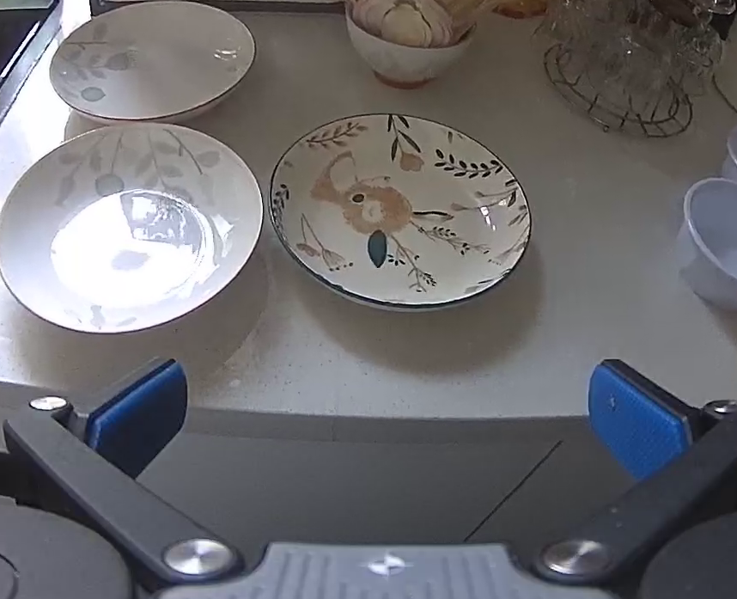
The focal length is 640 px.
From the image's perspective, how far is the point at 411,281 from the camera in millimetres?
428

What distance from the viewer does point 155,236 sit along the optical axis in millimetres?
429

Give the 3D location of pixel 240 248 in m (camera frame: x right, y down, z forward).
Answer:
(-0.081, -0.031, 0.402)

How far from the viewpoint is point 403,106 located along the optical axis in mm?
549

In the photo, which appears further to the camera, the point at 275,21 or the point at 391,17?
the point at 275,21

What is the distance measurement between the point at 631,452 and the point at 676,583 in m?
0.07

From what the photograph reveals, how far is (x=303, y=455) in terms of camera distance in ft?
1.35

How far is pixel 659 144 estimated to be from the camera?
566mm

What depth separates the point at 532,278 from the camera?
0.45 m

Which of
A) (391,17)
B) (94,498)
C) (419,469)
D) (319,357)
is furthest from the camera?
(391,17)

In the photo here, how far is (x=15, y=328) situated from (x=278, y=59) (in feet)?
1.14

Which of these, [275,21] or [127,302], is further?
[275,21]

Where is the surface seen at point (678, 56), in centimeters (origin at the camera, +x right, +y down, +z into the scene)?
(28.9, -21.9, 51.6)

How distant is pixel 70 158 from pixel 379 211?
0.766ft

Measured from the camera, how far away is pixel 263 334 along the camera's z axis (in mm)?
401

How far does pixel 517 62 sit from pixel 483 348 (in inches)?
13.75

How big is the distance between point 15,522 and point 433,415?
331 mm

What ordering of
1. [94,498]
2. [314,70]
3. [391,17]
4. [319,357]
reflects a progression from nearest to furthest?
[94,498], [319,357], [391,17], [314,70]

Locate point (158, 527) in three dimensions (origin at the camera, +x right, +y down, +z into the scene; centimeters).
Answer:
(-2.4, 2.7, 6.8)

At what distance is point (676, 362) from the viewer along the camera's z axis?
0.42 meters

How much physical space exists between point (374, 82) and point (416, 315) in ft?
0.83

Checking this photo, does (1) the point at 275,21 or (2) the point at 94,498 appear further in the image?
(1) the point at 275,21

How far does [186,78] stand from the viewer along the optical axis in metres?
0.54
